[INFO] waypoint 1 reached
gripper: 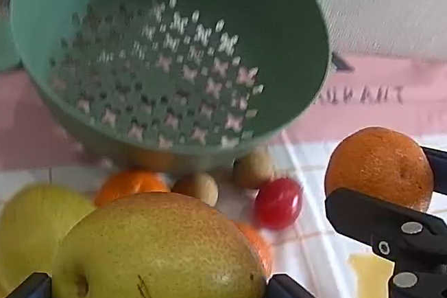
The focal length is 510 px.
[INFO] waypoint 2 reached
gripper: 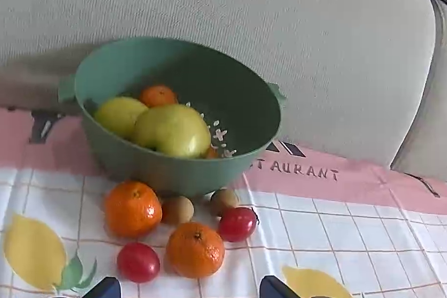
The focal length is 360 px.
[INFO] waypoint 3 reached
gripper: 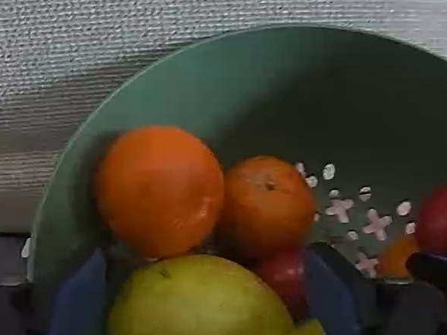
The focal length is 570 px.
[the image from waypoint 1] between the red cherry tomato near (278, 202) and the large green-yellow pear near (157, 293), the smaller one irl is the red cherry tomato.
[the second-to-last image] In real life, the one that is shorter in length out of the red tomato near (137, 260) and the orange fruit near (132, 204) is the red tomato.
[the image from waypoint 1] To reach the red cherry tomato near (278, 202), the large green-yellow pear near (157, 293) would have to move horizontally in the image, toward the right.
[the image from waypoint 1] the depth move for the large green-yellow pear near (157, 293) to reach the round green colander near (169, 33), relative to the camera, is farther
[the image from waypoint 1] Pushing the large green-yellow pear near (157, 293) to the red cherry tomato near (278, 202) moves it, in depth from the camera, farther
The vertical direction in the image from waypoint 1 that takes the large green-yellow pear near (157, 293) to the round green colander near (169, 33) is up.
